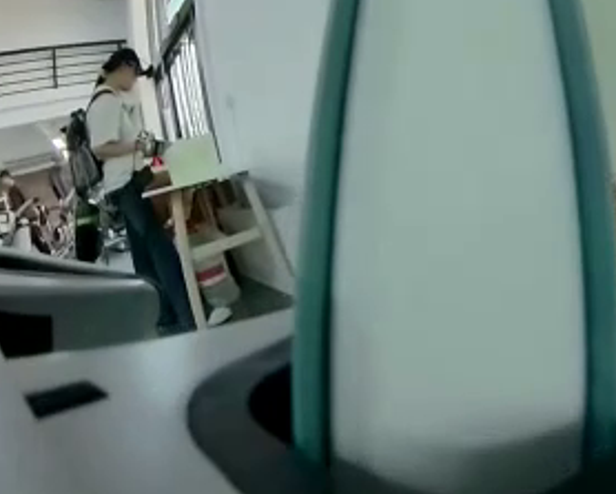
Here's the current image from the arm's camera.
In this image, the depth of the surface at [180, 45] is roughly 3.85 m.
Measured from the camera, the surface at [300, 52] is 1.43 m away.
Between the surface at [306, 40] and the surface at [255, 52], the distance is 0.53 m.
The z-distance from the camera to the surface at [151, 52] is 5.20 m.
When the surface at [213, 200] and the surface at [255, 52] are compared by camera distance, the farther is the surface at [213, 200].
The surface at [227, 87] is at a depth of 2.22 m.
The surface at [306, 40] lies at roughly 1.37 m from the camera.
